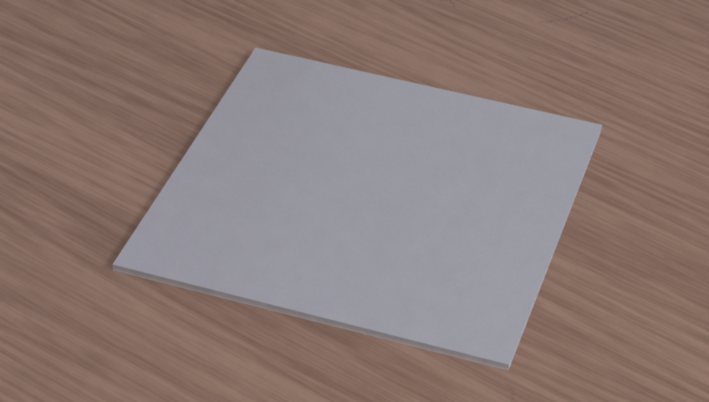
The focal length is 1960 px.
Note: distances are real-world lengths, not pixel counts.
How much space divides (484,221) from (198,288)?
78mm

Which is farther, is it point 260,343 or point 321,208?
point 321,208

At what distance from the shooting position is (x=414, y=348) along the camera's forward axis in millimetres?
476

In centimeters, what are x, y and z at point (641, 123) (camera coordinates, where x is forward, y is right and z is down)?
(55.2, 8.1, -2.2)

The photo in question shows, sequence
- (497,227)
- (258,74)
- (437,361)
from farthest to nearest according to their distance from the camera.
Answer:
(258,74), (497,227), (437,361)

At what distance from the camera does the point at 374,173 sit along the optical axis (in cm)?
52.6

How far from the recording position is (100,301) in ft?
1.591

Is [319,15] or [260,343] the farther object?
[319,15]

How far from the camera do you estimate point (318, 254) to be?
1.638 feet

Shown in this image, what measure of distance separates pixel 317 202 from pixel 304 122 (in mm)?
35

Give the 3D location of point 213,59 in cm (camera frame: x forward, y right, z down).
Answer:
(56.8, -4.1, -4.1)

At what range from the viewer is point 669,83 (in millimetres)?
568

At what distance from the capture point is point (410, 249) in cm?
50.2

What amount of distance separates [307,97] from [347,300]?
8.6 centimetres

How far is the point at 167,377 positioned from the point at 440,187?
99 millimetres

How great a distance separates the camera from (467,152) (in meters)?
0.535

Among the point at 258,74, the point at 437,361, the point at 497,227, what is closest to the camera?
the point at 437,361

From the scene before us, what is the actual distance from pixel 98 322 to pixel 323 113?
10.2cm

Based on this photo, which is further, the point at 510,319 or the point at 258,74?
the point at 258,74

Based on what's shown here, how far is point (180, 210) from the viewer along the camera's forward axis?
510 mm

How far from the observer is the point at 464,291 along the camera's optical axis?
490mm

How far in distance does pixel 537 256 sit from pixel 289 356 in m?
0.073

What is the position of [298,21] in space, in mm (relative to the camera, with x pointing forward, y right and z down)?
(585, -17, -54)
